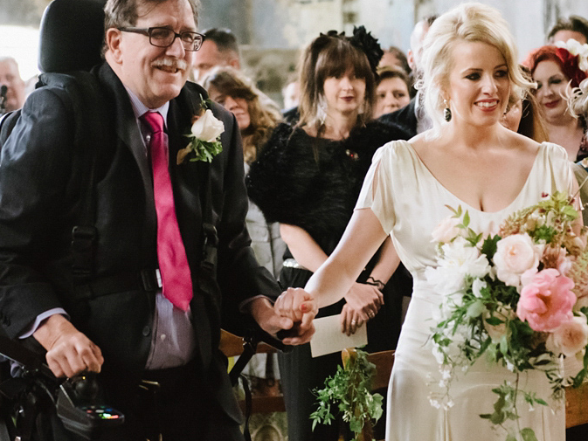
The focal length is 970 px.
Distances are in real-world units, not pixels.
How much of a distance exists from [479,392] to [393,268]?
1230 millimetres

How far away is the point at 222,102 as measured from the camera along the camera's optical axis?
4928 millimetres

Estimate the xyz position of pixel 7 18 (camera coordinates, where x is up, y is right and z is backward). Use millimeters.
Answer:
(2380, -3375, -11442)

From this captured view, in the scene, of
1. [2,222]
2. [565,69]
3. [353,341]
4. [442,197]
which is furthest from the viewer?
[565,69]

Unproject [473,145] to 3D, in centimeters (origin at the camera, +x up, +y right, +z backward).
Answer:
(22, 52, -277)

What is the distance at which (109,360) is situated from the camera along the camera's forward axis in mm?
2139

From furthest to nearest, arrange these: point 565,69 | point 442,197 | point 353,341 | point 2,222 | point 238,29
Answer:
point 238,29 → point 565,69 → point 353,341 → point 442,197 → point 2,222

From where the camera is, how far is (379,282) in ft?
11.8

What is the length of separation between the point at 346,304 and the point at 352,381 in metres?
0.88

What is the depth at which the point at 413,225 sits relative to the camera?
2713mm

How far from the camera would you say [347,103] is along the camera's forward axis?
12.9 ft

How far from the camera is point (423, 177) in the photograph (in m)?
2.73

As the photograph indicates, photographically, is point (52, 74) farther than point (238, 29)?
No

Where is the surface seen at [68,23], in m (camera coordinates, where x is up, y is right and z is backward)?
(0.47, -0.54, -2.32)

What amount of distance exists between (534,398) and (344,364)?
70cm

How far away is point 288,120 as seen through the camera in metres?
4.53

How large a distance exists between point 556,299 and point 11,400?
4.12 ft

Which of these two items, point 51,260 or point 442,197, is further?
point 442,197

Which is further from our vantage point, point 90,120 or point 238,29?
point 238,29

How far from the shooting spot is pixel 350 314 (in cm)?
348

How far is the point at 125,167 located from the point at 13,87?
14.2ft

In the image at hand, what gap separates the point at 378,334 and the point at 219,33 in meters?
3.20

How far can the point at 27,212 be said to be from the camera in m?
2.10
